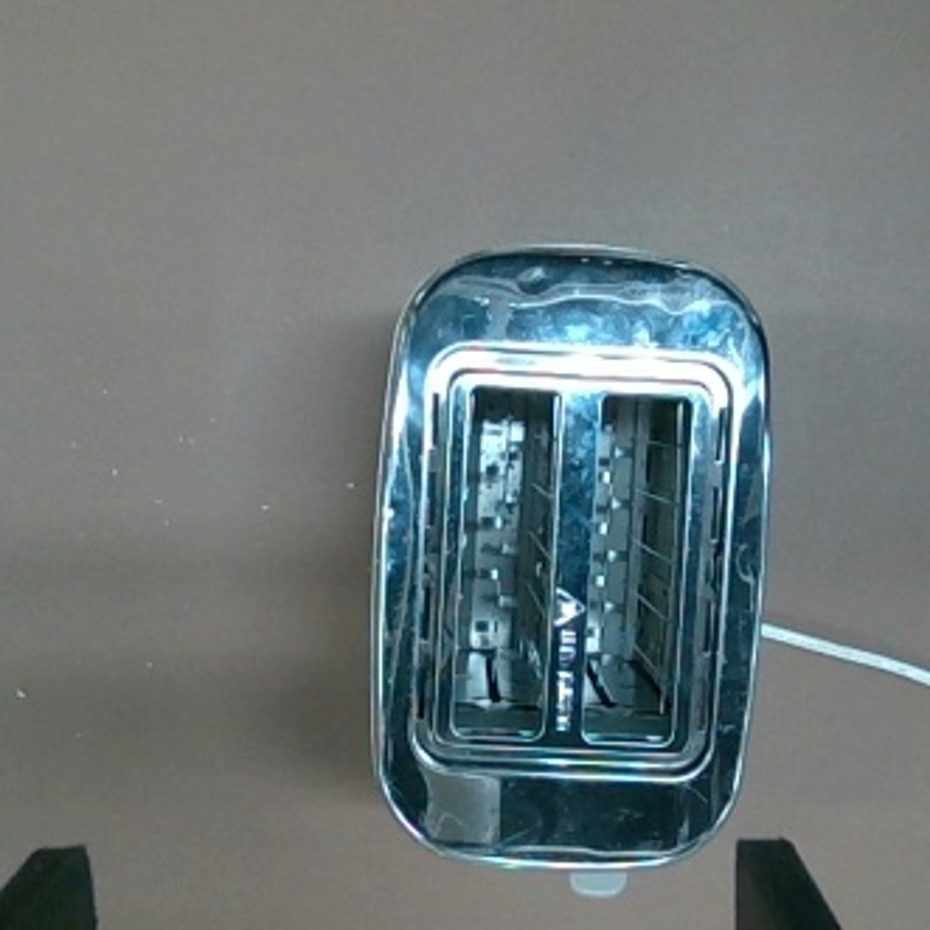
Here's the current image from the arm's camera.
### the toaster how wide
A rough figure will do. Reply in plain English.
15 cm wide.

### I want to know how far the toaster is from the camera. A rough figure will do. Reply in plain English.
Its depth is about 44 cm.

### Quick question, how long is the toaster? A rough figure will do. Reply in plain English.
close to 24 cm

